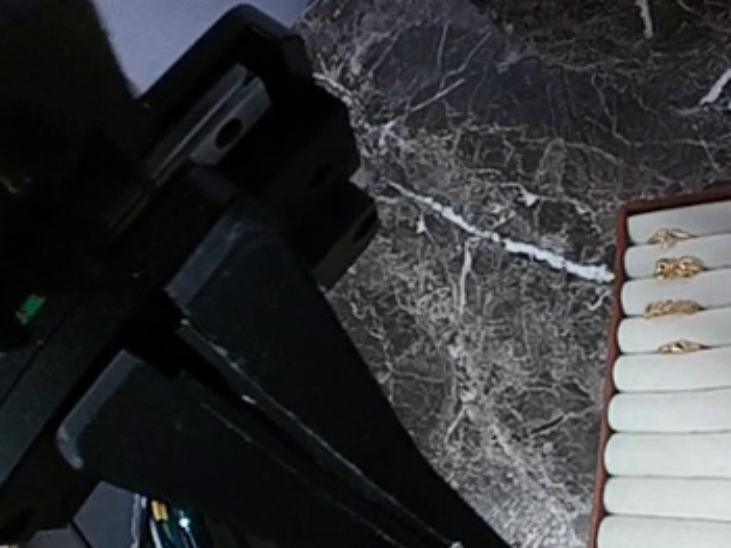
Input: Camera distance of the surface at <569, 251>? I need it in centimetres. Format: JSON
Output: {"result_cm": 31.1}
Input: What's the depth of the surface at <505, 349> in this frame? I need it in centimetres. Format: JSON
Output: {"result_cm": 31.9}
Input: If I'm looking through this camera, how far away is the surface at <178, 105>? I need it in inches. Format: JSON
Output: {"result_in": 4.5}
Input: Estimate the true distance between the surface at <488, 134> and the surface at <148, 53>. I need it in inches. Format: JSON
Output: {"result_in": 15.2}
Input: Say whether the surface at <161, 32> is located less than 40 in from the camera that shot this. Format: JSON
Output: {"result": true}
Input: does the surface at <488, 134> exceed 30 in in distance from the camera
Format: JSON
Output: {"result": false}
